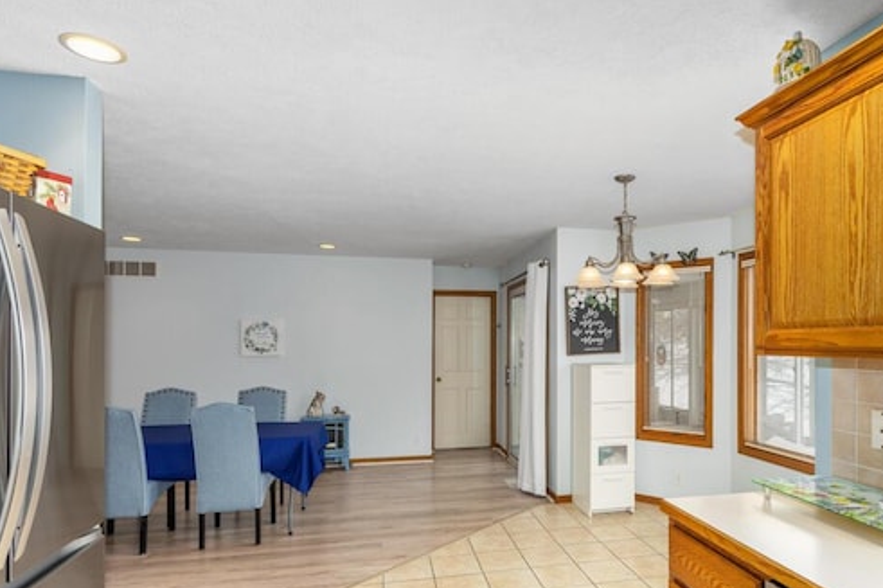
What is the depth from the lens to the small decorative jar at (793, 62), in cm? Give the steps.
Edges: (773, 79), (818, 46)
Real size across the line of sight: about 16.2 cm
Size in the image = sqrt((818 - 773)^2 + (79 - 46)^2) = 56 px
Focal length: about 550 px
Distance from the camera = focal length * real size / size in the image = 550 * 16.2 / 56 = 159.1 cm
